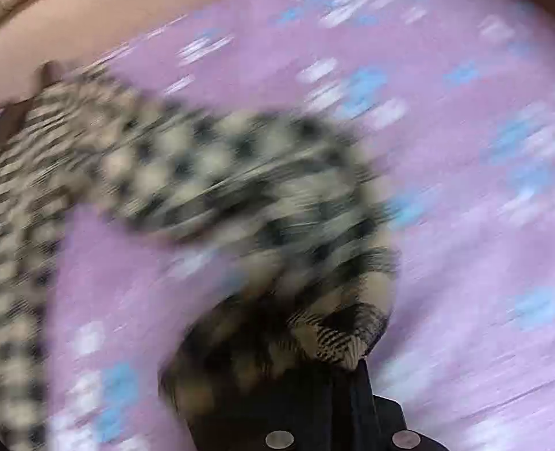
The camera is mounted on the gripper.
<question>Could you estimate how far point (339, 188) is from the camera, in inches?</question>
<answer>It's 6.8 inches away.</answer>
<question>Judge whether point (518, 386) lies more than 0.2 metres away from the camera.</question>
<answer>Nope</answer>
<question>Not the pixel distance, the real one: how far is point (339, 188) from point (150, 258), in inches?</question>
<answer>Approximately 4.8 inches.</answer>
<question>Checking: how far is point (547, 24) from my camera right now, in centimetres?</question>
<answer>I'd estimate 25.1 centimetres.</answer>
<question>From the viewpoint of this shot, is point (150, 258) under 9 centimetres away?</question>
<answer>Nope</answer>
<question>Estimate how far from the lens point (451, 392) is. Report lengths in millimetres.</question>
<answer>Approximately 125 millimetres.</answer>
